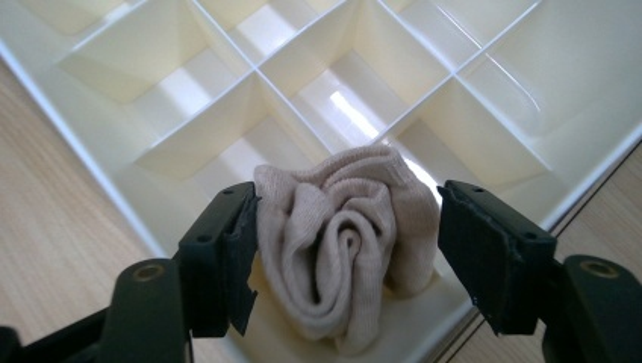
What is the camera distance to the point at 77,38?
0.191 metres

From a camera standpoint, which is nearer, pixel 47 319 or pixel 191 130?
pixel 191 130

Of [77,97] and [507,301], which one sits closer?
[507,301]

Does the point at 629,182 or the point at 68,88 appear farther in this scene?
the point at 629,182

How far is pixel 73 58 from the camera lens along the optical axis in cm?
14.4

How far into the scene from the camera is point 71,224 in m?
0.175

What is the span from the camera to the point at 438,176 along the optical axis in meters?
0.178

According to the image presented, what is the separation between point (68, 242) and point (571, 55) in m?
0.273

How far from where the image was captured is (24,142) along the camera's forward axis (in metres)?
0.183

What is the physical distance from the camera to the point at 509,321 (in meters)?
0.067

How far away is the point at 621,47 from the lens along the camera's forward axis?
0.462ft

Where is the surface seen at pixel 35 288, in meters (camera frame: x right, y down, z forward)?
(-0.147, 0.055, 0.168)

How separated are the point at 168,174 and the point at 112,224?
0.159 ft

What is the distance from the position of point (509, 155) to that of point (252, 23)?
0.158m

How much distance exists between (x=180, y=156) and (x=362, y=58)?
0.114 metres

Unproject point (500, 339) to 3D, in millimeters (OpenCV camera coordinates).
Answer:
(90, 79, 163)

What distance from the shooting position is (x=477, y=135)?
0.157m
